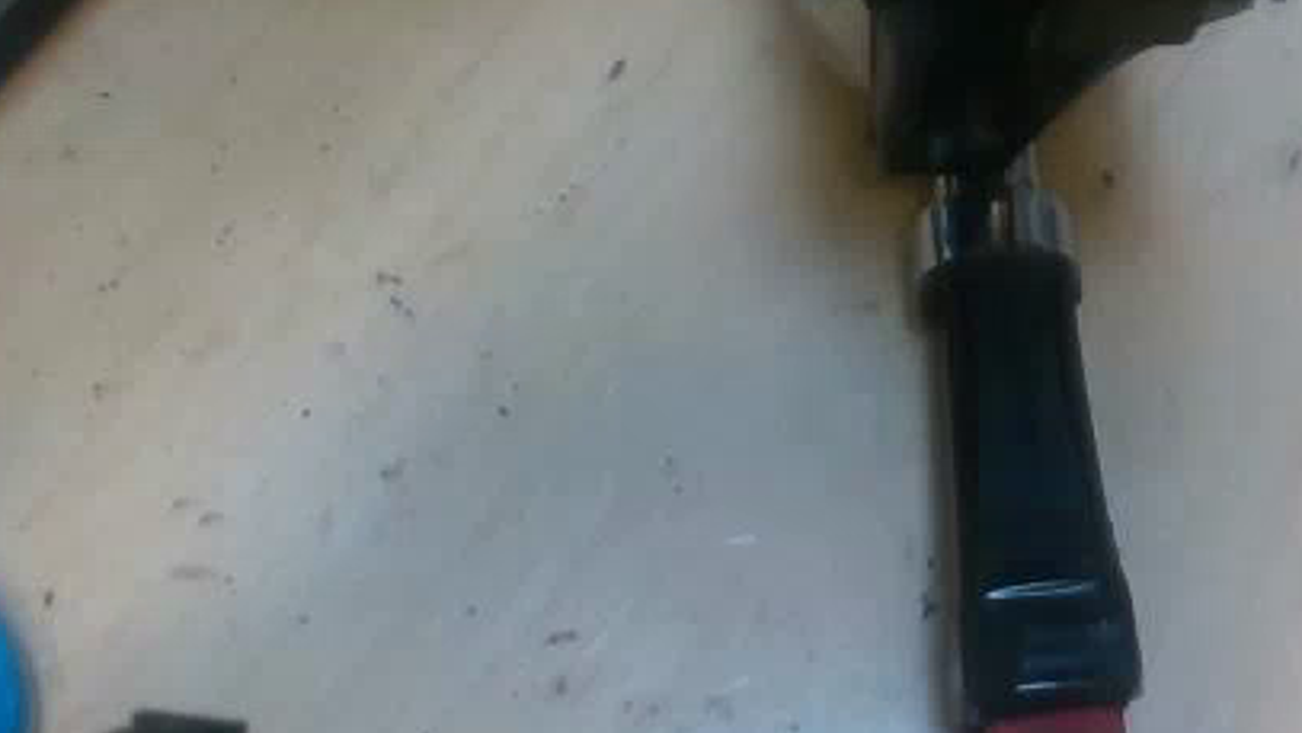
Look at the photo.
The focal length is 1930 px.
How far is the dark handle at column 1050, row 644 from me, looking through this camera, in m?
0.272 metres
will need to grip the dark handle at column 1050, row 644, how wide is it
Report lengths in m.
0.022 metres
